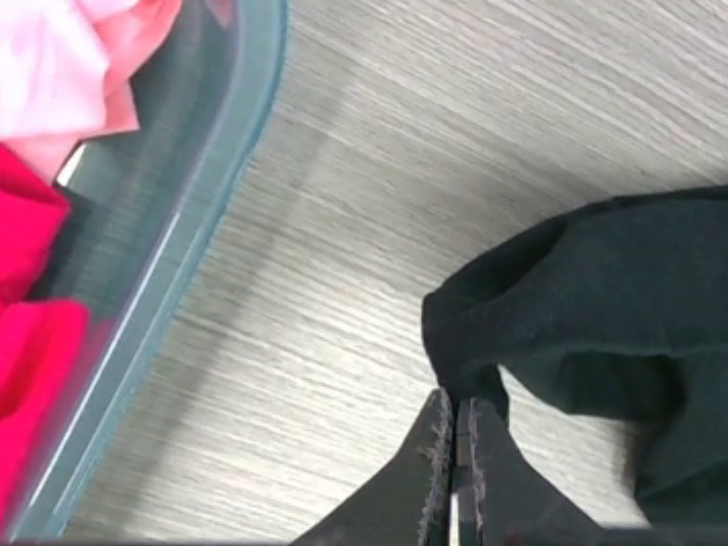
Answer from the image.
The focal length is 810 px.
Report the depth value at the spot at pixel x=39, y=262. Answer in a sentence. The photo places the spot at pixel x=39, y=262 at a depth of 11.1 inches.
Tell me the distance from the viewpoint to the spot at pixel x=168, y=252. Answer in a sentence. The z-distance from the camera to the spot at pixel x=168, y=252 is 9.0 inches.
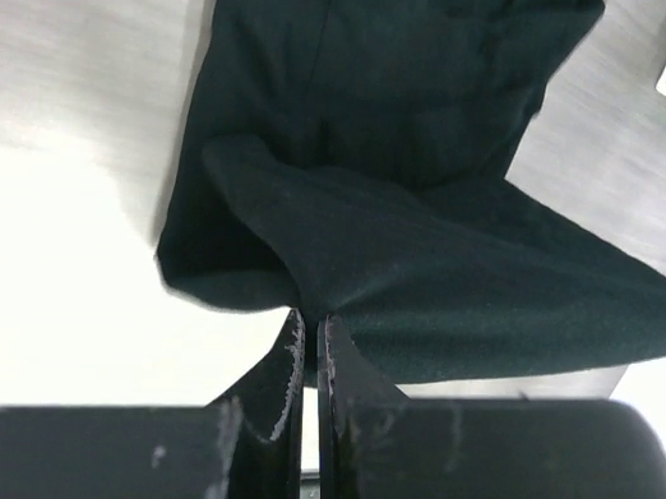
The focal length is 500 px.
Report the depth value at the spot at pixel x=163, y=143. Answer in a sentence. The photo places the spot at pixel x=163, y=143 at a depth of 11.2 inches.
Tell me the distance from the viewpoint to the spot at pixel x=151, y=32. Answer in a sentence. The z-distance from the camera to the spot at pixel x=151, y=32 is 10.3 inches.
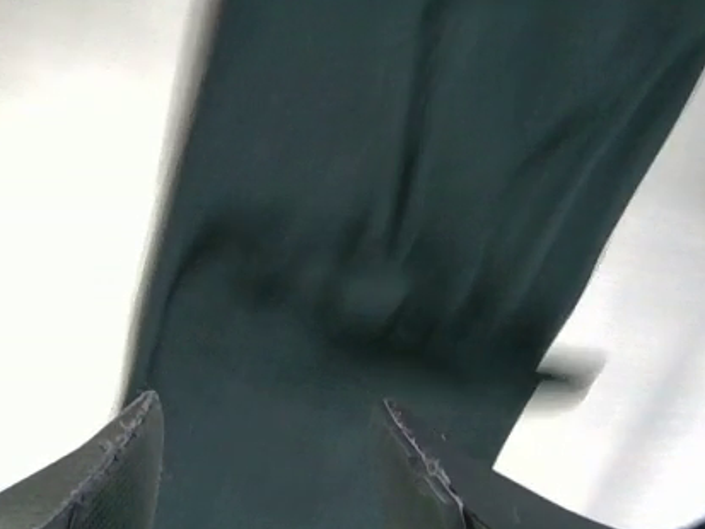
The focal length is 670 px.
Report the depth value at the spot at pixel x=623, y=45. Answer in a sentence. The photo places the spot at pixel x=623, y=45 at a depth of 13.9 inches.
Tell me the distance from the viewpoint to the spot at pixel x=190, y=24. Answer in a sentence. The z-distance from the camera to the spot at pixel x=190, y=24 is 10.1 inches.
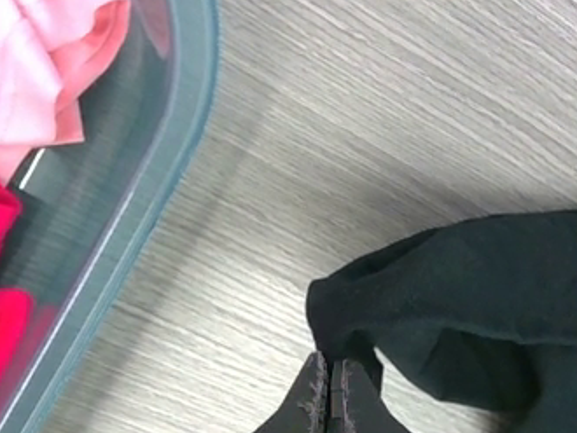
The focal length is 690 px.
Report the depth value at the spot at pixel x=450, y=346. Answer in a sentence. The photo places the spot at pixel x=450, y=346 at a depth of 12.8 inches.
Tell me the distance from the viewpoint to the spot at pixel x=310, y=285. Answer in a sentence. The z-distance from the camera to the spot at pixel x=310, y=285 is 11.9 inches.
